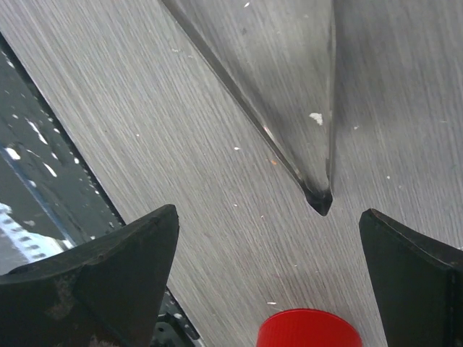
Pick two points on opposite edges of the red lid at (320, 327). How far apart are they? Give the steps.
True span ≈ 8.9 cm
Edges: (260, 327), (353, 327)
Apparent span = 353 − 260 = 93 px
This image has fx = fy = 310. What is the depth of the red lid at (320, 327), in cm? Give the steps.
Distance from the camera = focal length × true span / apparent span = 310 × 8.9 / 93 = 29.7 cm
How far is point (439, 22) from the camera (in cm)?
17.9
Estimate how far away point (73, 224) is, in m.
0.290
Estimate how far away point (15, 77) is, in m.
0.233
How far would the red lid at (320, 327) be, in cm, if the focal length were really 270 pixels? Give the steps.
Distance from the camera = focal length × true span / apparent span = 270 × 8.9 / 93 = 25.8 cm
